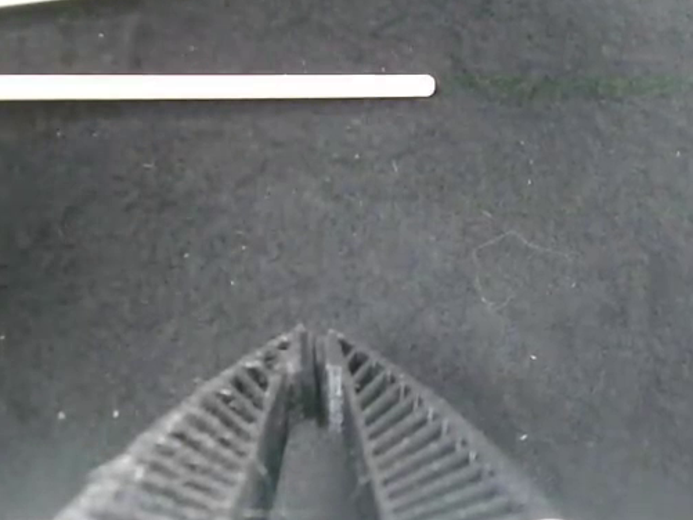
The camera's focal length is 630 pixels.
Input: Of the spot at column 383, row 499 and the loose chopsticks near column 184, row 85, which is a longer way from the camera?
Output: The loose chopsticks near column 184, row 85, it's more distant.
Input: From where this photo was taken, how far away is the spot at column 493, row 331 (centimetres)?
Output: Roughly 16.6 cm.
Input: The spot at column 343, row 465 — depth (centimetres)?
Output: I'd say 14.8 cm.
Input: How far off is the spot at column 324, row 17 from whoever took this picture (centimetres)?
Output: It's roughly 18.1 cm from the lens.
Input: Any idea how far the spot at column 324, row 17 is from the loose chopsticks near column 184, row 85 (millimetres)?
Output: It's about 45 mm.
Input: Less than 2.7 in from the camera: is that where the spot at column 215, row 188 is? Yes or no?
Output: No.
